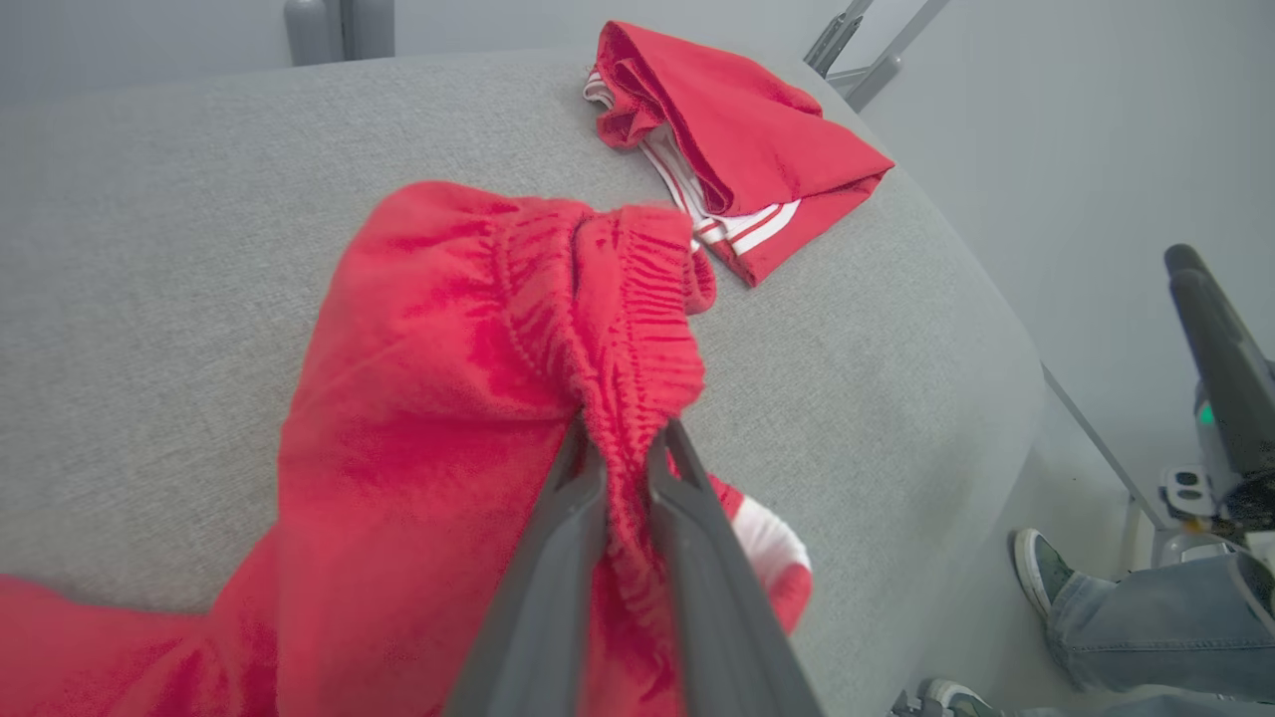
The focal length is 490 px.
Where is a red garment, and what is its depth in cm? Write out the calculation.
Pixel: (768, 170)
Endpoints: (599, 44), (827, 228)
Span in pixels = √((827 - 599)² + (228 - 44)²) = 293 px
Real span ≈ 20.7 cm
Distance from the camera = focal length · real span / span in pixels = 490 · 20.7 / 293 = 34.6 cm
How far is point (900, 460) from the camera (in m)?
0.319
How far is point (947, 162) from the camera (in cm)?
96.5
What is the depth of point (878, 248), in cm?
40.9
